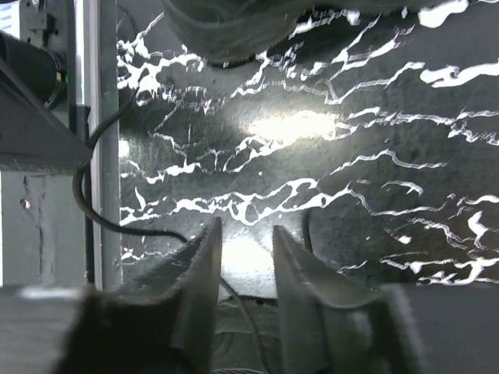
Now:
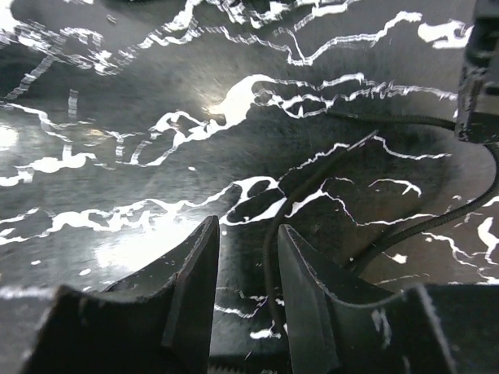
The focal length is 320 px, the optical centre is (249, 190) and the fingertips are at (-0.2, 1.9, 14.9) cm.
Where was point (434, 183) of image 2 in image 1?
[432, 186]
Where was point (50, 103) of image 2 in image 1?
[176, 133]
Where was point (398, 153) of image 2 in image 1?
[404, 164]
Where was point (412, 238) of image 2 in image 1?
[413, 226]
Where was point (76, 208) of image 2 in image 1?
[189, 197]
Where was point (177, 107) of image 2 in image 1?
[252, 134]
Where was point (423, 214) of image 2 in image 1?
[423, 208]
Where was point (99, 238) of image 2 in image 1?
[202, 216]
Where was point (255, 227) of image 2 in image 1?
[300, 213]
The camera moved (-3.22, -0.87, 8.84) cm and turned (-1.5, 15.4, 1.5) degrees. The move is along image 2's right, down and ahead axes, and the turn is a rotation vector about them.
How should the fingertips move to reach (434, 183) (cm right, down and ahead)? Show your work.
Match in image 1: (432, 186)
Lens distortion: small
Without the rotation = (432, 186) rotated by (1.5, -15.4, -1.5) degrees = (331, 175)
Shift in x = 331 - 434 = -103 px
Pixels from centre = 331 - 249 = 82 px
Depth = (focal length * move right - pixels from centre * move ahead) / shift = (320 * (-3.22) - 82 * 8.84) / (-103) = (-1030.4 - 724.88) / (-103) = -1755.28 / (-103) = 17.0 cm
Right of the camera = (x - centre x) * depth / focal length = (434 - 249) * 17.0 / 320 = 9.8 cm
Down from the camera = (y - centre y) * depth / focal length = (183 - 190) * 17.0 / 320 = -0.4 cm
From the fingertips = (right, down, depth) - fingertips = (9.8, -0.4, 17.0) - (-0.2, 1.9, 14.9) = (10.0, -2.3, 2.1) cm
If I closed now, would that point be between the fingertips? no
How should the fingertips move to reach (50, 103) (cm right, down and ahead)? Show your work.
Match in image 1: (176, 133)
Lens distortion: small, but the shift is too small to rely on once the turn is undone
Estimated depth ~ 18.2 cm
Right of the camera ~ -11.5 cm
Down from the camera ~ -5.0 cm
From the fingertips = (right, down, depth) - fingertips = (-11.5, -5.0, 18.2) - (-0.2, 1.9, 14.9) = (-11.3, -6.9, 3.3) cm
If I closed now, would that point be between the fingertips? no
